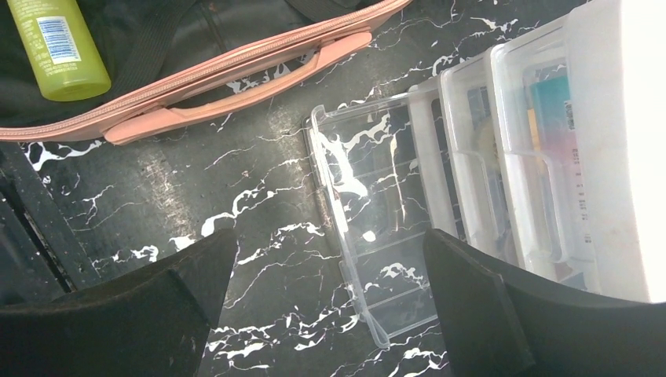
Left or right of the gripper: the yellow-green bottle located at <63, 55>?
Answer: left
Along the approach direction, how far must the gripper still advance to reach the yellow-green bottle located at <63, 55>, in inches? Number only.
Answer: 6.7
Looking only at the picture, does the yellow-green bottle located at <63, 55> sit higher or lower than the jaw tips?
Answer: higher
